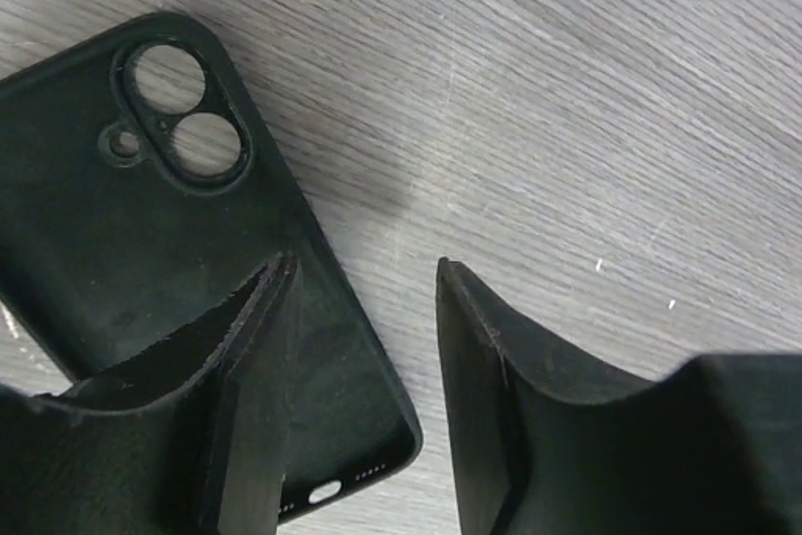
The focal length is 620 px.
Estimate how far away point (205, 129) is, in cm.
14.9
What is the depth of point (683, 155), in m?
0.178
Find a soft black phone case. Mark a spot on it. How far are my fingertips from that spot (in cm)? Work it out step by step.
Where the fingertips would meet: at (366, 277), depth ≈ 14.9 cm
Soft black phone case: at (105, 249), depth ≈ 15.4 cm
Ahead = object depth − fingertip depth = 15.4 − 14.9 = 0.5 cm
Right of the fingertips ≈ -6.6 cm
Down from the fingertips ≈ -0.6 cm
Total distance = √(ahead² + right² + down²) = √(0.5² + (-6.6)² + (-0.6)²) = 6.6 cm
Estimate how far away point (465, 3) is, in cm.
14.8
